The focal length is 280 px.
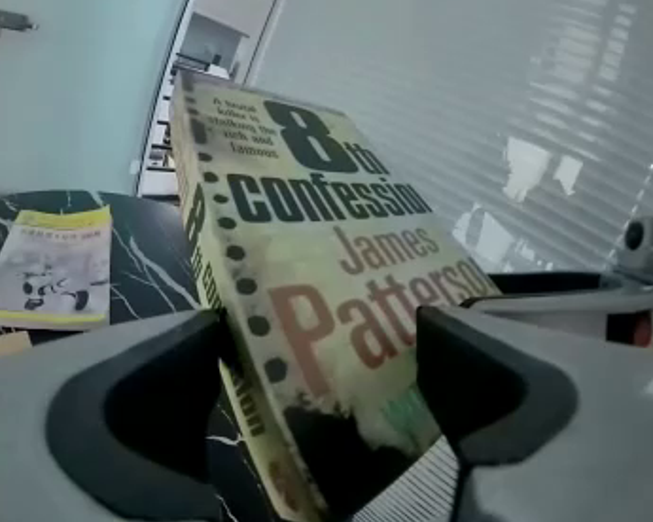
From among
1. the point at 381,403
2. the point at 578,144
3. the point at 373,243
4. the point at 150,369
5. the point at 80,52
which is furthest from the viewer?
the point at 80,52

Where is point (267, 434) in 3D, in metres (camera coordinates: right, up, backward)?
(-0.021, -0.064, -0.103)

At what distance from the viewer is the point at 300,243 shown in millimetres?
131

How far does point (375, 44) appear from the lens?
2.069 ft

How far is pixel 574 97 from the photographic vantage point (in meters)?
0.39

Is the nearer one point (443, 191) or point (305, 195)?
point (305, 195)

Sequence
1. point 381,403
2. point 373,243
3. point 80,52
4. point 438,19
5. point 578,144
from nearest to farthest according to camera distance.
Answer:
point 381,403, point 373,243, point 578,144, point 438,19, point 80,52

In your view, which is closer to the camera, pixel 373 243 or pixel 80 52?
pixel 373 243

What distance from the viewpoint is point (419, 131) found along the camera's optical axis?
613 millimetres

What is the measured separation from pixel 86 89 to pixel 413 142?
1.51 m

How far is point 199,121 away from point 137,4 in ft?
4.93

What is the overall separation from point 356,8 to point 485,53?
1.469ft

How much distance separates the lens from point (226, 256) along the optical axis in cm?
11.5

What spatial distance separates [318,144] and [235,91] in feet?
0.23

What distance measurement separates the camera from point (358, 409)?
11.5 centimetres

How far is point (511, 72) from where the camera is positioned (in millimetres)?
447

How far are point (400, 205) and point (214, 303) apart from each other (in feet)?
0.41

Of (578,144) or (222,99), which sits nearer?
(222,99)

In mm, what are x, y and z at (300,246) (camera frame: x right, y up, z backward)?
(-12, 6, -130)

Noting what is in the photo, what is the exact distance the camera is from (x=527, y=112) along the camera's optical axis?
17.88 inches

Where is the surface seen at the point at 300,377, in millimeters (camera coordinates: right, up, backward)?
(-10, -45, -112)

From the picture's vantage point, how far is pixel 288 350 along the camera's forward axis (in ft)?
0.37

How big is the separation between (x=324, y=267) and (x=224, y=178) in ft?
0.21
